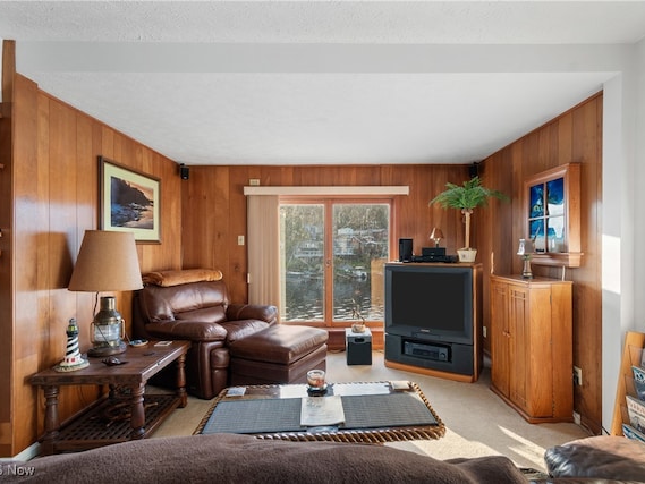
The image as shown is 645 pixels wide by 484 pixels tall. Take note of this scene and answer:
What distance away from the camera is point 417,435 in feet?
5.08

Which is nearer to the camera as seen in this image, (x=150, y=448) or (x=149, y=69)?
(x=150, y=448)

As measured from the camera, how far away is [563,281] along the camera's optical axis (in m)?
2.48

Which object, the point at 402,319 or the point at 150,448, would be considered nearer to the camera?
the point at 150,448

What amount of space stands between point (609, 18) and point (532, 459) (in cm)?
252

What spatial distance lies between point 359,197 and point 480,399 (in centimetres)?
258

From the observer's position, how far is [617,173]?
200cm

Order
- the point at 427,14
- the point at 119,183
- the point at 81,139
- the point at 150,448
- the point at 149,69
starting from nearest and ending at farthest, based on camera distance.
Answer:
the point at 150,448, the point at 427,14, the point at 149,69, the point at 81,139, the point at 119,183

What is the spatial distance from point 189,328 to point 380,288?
2386 millimetres

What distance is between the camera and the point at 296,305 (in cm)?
448

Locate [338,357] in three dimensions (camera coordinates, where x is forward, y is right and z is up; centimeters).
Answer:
(399, 19, -135)

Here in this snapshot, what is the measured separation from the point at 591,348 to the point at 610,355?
0.28 meters

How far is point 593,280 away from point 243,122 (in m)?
2.89

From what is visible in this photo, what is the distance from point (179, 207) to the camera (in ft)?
14.3

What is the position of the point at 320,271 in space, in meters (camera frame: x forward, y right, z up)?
(4.46, -0.02, -0.38)

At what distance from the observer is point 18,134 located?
2120 millimetres

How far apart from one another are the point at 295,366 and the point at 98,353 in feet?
4.82

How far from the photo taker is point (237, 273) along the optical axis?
4.39m

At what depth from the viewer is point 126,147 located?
331 centimetres

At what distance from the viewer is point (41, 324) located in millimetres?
2278

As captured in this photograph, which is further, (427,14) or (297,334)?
(297,334)

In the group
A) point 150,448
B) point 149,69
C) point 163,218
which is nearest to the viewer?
point 150,448

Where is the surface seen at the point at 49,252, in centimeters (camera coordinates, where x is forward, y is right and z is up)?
(236, -184, -7)
